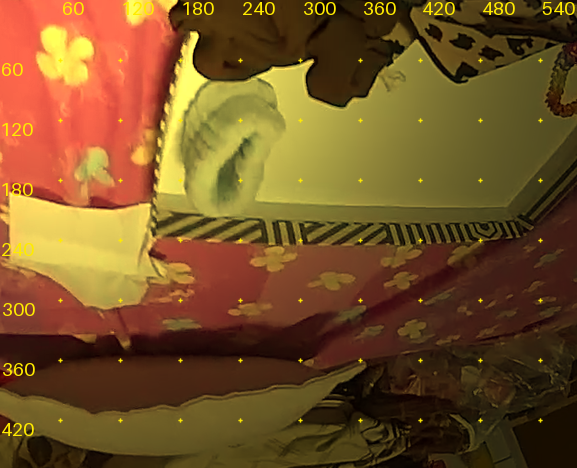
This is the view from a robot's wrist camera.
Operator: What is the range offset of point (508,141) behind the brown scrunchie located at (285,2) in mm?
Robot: 285
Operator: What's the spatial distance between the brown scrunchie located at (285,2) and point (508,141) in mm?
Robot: 335
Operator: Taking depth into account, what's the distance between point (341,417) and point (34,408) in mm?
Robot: 569
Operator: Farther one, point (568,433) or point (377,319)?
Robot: point (568,433)
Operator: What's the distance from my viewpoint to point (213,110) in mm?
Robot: 269
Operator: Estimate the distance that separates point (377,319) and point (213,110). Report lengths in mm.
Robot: 398
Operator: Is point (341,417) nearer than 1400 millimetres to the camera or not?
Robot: Yep
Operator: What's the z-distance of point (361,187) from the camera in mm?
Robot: 388
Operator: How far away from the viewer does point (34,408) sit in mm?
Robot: 467
